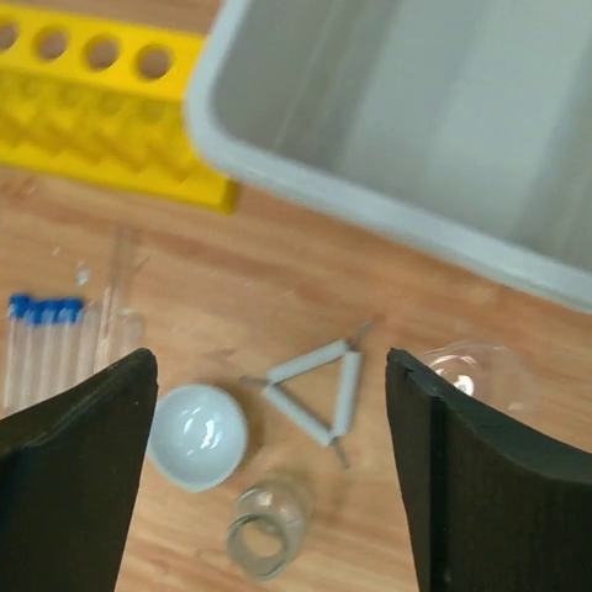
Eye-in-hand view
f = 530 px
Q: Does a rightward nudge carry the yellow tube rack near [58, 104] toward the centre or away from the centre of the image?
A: toward the centre
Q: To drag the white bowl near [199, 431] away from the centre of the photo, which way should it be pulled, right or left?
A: left
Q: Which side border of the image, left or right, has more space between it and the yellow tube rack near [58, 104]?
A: right
